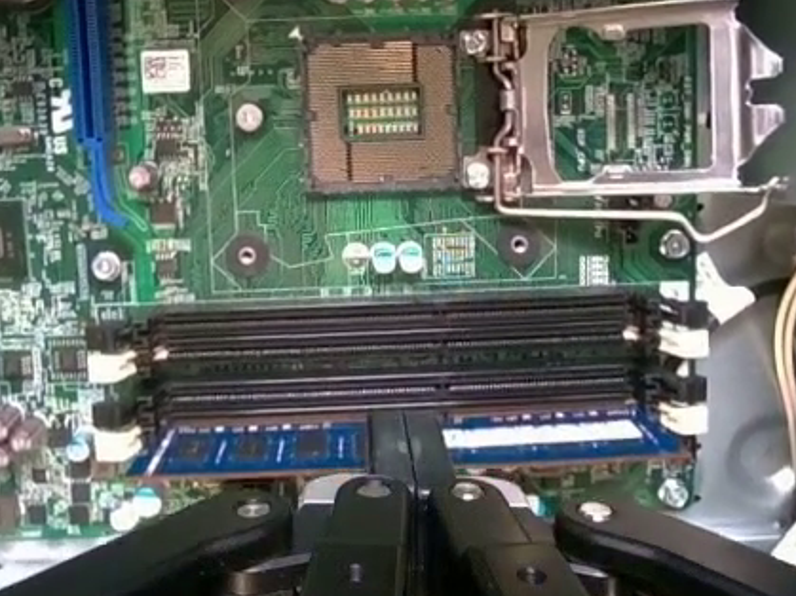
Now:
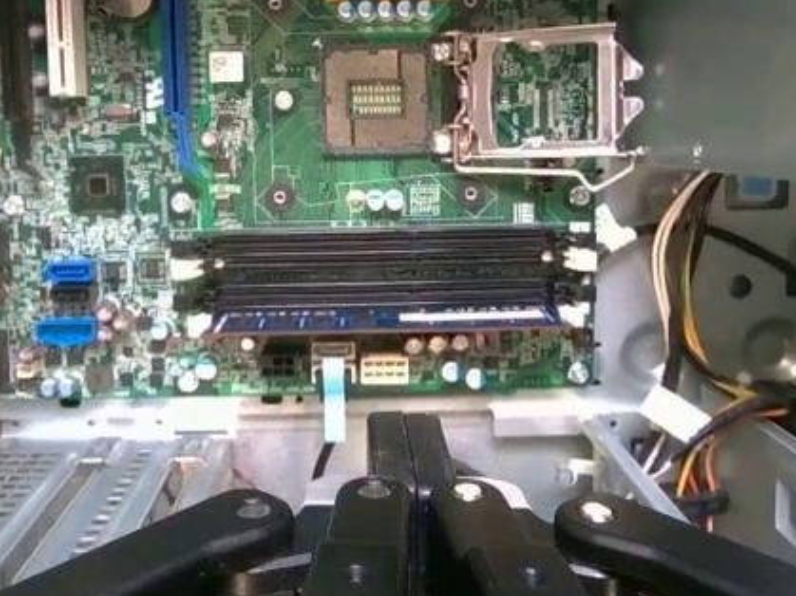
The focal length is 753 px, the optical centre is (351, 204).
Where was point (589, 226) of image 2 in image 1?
[688, 288]
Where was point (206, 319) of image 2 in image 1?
[140, 440]
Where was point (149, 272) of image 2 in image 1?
[64, 364]
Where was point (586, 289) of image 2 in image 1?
[688, 382]
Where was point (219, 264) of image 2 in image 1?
[161, 355]
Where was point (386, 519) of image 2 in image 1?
on the gripper
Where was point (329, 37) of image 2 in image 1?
[312, 24]
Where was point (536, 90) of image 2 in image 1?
[610, 95]
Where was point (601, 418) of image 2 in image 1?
hidden
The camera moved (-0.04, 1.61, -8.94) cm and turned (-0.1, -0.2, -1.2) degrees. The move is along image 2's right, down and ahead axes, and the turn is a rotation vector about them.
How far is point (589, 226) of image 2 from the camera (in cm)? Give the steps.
In image 1: (688, 288)
Lens distortion: small
Without the rotation = (688, 288) rotated by (0.1, 0.2, 1.2) degrees = (689, 294)
Disparity in x = 689 - 589 = 100 px
Pixels from centre = 689 - 351 = 338 px
Depth = (focal length · move right - pixels from centre · move ahead) / disparity = (753 · (-0.04) - 338 · (-8.94)) / 100 = (-30.12 - (-3021.72)) / 100 = 2991.6 / 100 = 29.9 cm
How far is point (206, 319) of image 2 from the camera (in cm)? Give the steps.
In image 1: (140, 440)
Lens distortion: small
Without the rotation = (140, 440) rotated by (0.1, 0.2, 1.2) degrees = (138, 434)
Disparity in y = 434 - 319 = 115 px
Pixels from centre = 434 - 204 = 230 px
Depth = (focal length · move down - pixels from centre · move ahead) / disparity = (753 · 1.61 - 230 · (-8.94)) / 115 = (1212.33 - (-2056.2)) / 115 = 3268.53 / 115 = 28.4 cm
